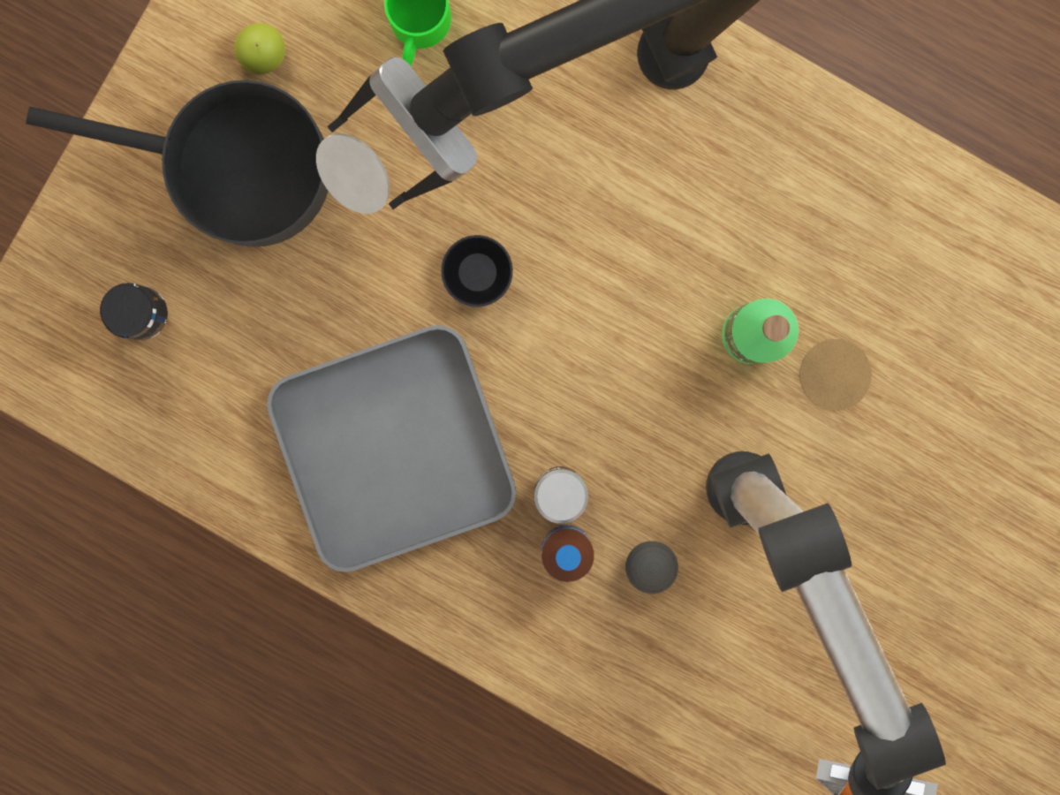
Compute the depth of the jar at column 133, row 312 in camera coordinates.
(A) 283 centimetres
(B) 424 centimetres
A
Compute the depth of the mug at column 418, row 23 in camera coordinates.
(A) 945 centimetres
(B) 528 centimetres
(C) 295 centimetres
C
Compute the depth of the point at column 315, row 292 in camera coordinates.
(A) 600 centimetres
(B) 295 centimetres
B
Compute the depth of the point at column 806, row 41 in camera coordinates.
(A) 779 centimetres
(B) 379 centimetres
B
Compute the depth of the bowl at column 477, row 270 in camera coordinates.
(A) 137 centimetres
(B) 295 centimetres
B
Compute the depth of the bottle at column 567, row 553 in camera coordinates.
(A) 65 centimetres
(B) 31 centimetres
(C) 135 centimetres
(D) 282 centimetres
D
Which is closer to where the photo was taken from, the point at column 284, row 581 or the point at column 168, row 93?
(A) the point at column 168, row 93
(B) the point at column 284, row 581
A
